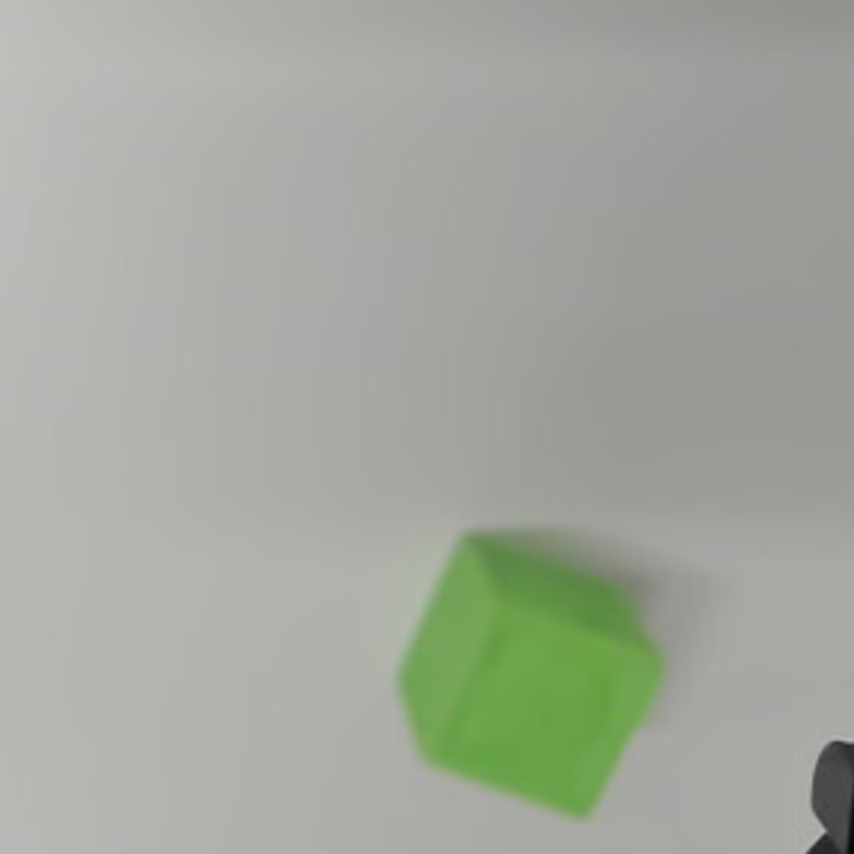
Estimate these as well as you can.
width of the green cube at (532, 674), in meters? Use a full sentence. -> From the image, the width of the green cube at (532, 674) is estimated at 0.073 m.
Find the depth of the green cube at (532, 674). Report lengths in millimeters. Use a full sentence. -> The distance from the camera to the green cube at (532, 674) is 429 mm.
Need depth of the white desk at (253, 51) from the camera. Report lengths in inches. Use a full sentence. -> The distance from the camera to the white desk at (253, 51) is 16.9 in.
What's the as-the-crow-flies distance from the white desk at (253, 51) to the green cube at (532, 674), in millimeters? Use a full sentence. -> The distance separating the white desk at (253, 51) and the green cube at (532, 674) is roughly 195 mm.
